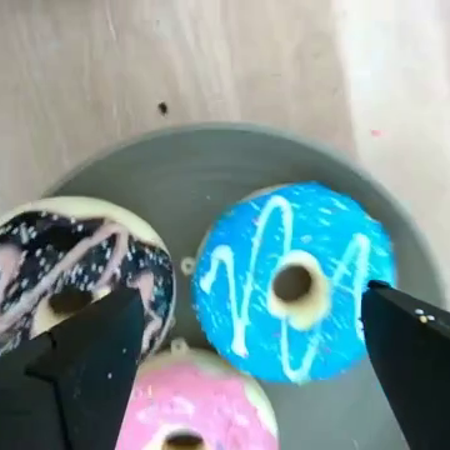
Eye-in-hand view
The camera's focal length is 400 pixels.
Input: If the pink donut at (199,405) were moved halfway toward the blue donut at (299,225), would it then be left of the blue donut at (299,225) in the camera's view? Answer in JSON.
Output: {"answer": "yes"}
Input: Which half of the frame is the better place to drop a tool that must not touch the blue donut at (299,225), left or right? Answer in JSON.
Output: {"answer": "left"}
